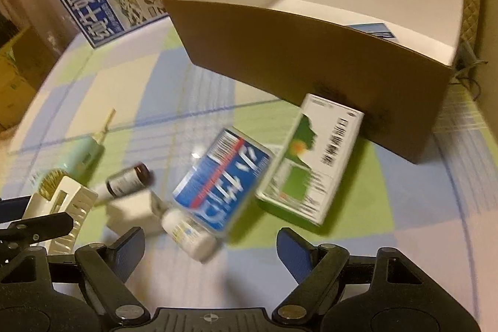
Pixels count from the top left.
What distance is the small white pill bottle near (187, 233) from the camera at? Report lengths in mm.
Around 225mm
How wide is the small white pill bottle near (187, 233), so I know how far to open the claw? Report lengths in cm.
Around 2.5cm
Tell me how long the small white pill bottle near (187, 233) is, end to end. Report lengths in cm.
Around 5.6cm
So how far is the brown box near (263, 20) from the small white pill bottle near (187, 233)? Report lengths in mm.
Around 202mm
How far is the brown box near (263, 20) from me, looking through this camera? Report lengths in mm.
Around 229mm
